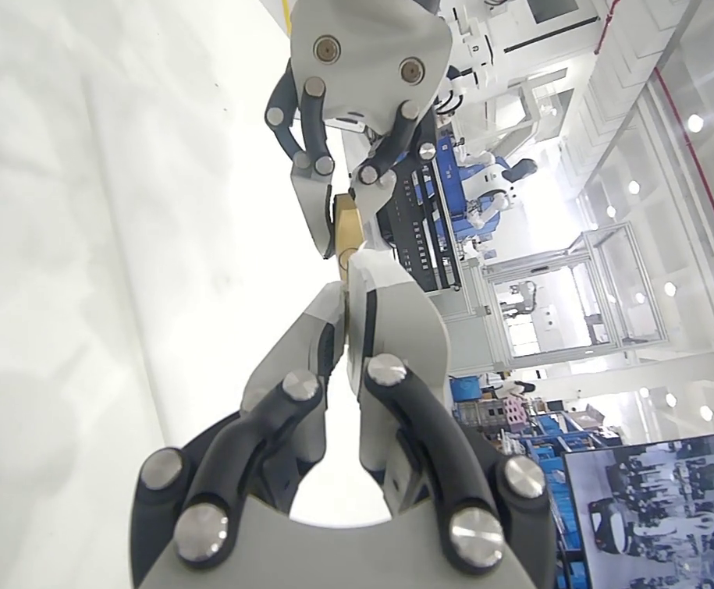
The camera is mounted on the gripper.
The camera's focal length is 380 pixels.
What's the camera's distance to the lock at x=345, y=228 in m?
0.17 m.
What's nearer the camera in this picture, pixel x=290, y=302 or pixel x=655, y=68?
Pixel x=290, y=302.
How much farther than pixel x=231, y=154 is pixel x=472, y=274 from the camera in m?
2.40 m.
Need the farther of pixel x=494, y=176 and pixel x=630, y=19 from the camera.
Pixel x=630, y=19.
